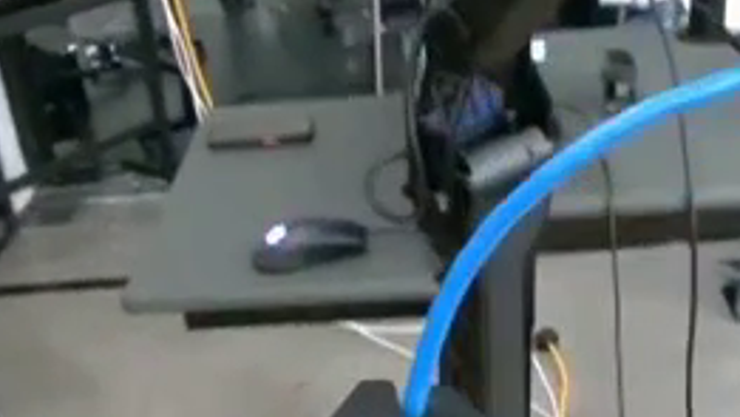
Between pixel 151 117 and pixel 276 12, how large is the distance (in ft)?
2.143

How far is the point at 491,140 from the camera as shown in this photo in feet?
1.763

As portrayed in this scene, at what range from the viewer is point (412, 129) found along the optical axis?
0.547 m

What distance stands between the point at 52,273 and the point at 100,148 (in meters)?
0.620

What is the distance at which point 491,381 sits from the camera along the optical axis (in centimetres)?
60.6

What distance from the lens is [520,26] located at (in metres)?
0.492

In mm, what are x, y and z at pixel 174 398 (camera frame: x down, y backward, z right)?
(487, -2291, -501)

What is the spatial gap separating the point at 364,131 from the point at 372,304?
0.434m

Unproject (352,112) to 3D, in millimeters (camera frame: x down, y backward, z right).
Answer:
(-143, -1394, -28)

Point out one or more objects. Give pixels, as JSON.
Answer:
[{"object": "thin blue cord", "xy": [588, 148]}]

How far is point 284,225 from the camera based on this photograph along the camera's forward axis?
1006 mm

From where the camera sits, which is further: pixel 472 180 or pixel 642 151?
pixel 642 151

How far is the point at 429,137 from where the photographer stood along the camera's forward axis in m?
0.535

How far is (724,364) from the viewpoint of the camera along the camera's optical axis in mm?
2290

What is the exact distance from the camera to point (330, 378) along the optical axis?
7.620 ft

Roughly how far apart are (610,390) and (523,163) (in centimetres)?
183.6
